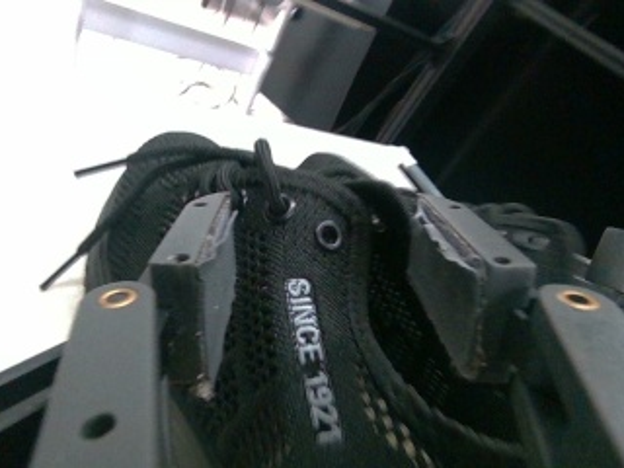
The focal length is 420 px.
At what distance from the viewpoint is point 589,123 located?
2.191 feet

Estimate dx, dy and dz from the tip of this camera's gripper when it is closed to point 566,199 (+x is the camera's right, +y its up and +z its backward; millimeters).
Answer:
(413, 51, -593)

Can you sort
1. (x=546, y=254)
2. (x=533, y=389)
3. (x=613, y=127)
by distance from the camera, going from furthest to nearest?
(x=613, y=127)
(x=546, y=254)
(x=533, y=389)

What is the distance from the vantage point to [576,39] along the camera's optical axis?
641mm

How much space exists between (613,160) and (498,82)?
0.734 feet

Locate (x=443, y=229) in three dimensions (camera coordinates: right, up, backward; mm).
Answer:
(31, 1, -102)

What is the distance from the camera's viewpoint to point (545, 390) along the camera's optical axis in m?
0.076

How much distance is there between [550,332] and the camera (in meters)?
0.071

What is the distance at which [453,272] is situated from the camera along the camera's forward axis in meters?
0.093

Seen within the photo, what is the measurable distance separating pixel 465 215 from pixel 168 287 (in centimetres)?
7.1

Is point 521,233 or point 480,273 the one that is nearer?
point 480,273

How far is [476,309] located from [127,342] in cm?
6.4

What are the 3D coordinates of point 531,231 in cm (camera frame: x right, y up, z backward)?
(11.5, 0.2, -22.5)

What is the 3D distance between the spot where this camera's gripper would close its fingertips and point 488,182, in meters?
0.750

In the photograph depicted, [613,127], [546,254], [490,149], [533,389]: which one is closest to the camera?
[533,389]

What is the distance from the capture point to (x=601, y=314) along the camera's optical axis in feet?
0.239

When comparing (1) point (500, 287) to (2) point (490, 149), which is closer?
(1) point (500, 287)

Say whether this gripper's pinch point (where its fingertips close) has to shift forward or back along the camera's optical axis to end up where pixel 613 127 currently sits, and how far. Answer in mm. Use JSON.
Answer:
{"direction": "forward", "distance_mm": 541}

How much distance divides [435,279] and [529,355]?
27mm

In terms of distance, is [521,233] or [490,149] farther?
[490,149]

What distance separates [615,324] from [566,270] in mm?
162

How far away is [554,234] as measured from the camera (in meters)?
0.220

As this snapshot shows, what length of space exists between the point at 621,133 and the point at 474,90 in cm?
24.1

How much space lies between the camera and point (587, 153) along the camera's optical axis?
67.6 cm

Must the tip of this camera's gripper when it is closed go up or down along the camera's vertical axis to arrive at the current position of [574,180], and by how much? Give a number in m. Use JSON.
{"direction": "up", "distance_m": 0.082}

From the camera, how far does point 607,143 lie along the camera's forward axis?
65.7 cm

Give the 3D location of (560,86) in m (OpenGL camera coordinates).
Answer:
(0.396, 0.235, -0.686)
